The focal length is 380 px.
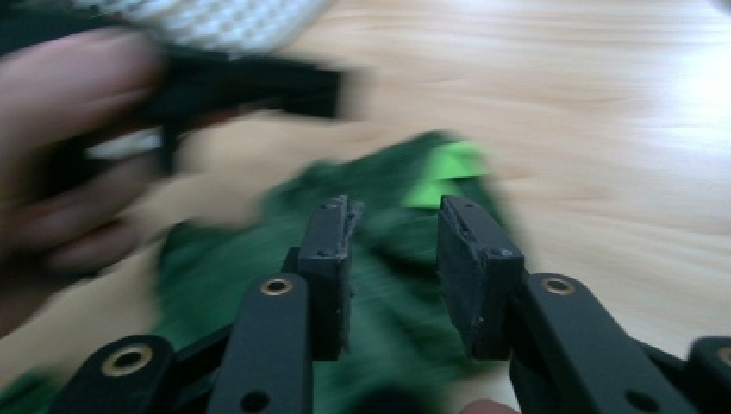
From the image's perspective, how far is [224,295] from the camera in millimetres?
171

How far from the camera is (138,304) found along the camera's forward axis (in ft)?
0.680

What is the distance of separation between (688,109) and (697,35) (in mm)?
60

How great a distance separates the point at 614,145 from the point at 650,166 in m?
0.018

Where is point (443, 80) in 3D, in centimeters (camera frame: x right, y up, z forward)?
(5.2, 8.2, 24.4)

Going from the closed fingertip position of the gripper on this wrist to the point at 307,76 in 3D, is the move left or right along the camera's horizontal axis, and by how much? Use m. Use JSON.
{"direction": "left", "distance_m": 0.031}

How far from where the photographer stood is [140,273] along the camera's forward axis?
0.724 feet

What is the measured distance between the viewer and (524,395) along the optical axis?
6.6 cm

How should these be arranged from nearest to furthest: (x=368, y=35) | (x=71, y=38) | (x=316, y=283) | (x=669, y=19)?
1. (x=316, y=283)
2. (x=71, y=38)
3. (x=669, y=19)
4. (x=368, y=35)

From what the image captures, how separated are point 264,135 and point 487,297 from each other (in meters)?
0.223

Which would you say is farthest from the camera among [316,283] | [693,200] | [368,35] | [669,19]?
[368,35]

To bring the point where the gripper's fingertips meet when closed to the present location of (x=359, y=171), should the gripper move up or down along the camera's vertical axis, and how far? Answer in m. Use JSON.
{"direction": "up", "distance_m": 0.025}

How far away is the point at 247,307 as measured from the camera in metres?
0.065

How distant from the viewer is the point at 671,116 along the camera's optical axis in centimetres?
18.1

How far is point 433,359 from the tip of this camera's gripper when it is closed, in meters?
0.066

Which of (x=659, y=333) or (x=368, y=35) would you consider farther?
(x=368, y=35)

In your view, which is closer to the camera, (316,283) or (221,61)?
(316,283)

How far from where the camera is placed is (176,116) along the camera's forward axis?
0.124m

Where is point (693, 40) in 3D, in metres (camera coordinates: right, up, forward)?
(0.181, 0.091, 0.205)

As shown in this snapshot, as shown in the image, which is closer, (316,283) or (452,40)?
(316,283)

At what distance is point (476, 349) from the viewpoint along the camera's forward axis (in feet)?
0.260

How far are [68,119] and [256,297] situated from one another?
0.308 ft

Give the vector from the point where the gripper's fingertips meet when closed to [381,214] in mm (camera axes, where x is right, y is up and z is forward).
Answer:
(-1, 3, 67)

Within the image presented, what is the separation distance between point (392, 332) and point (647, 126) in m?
0.158

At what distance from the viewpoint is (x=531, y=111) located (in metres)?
0.208

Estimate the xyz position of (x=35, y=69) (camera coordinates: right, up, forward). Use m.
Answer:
(-0.094, 0.039, 0.106)

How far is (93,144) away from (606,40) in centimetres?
27.0
